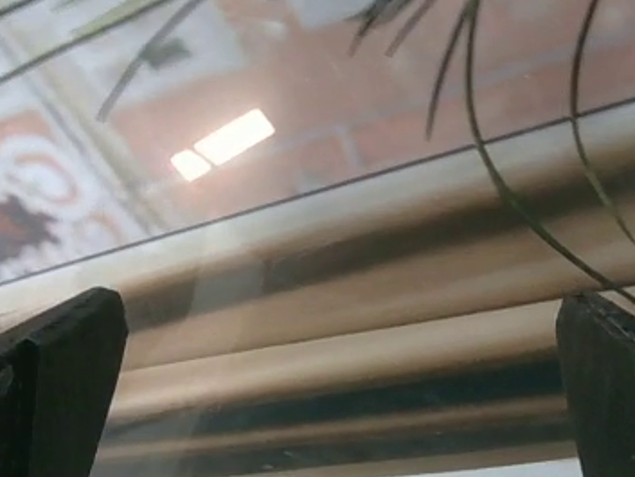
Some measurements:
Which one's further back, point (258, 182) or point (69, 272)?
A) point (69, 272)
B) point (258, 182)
A
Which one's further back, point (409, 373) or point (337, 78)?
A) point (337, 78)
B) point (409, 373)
B
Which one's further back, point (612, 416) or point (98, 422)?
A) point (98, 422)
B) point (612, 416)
A
